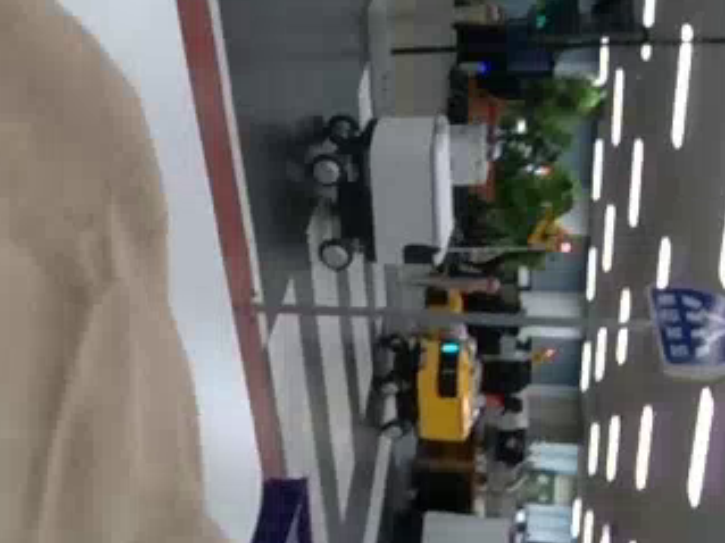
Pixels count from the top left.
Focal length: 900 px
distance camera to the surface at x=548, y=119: 1326.5 centimeters
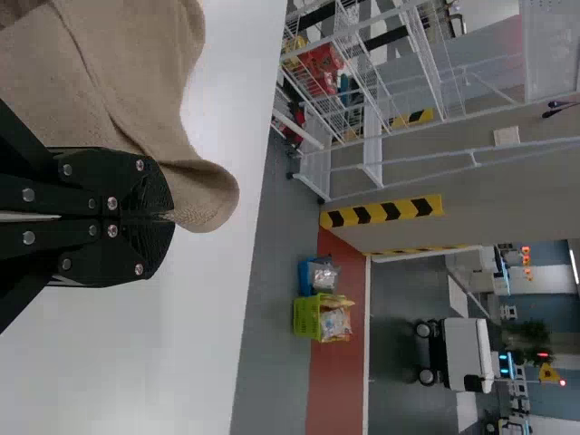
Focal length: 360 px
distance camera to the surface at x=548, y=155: 180.3 centimeters
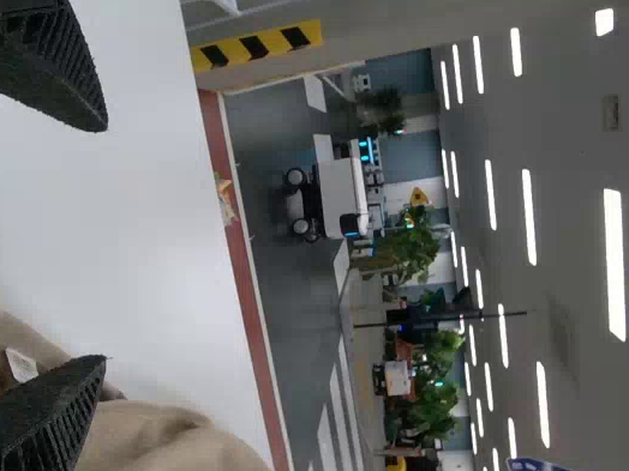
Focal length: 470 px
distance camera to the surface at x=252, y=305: 314.7 centimeters
